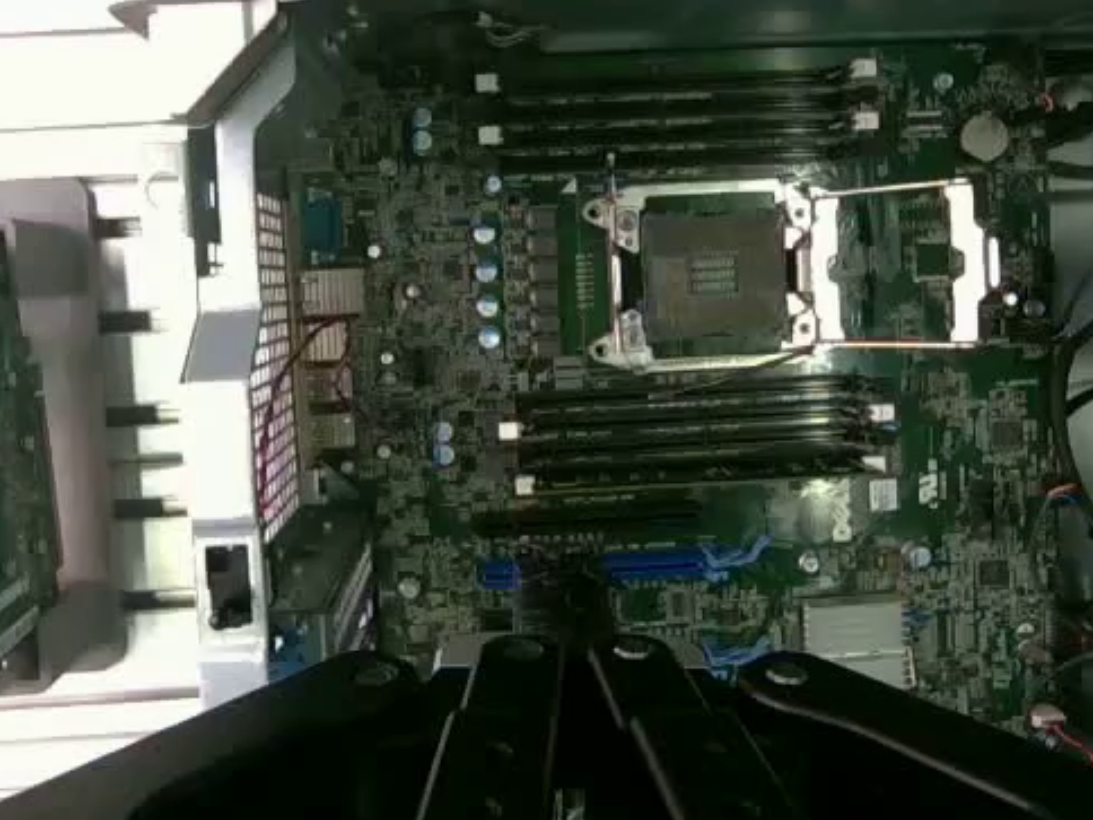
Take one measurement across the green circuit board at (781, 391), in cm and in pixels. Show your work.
Real size ≈ 29.9 cm
Endpoints: (311, 404), (1040, 385)
Size in the image = √((1040 - 311)² + (404 - 385)²) = 729 px
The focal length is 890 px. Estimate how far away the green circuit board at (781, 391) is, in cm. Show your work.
Depth = focal length × real size / size in the image = 890 × 29.9 / 729 = 36.5 cm
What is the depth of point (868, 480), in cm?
36.7
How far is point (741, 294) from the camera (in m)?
0.361
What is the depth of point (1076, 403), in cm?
37.2
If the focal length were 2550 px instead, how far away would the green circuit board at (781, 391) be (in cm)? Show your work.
Depth = focal length × real size / size in the image = 2550 × 29.9 / 729 = 104.6 cm
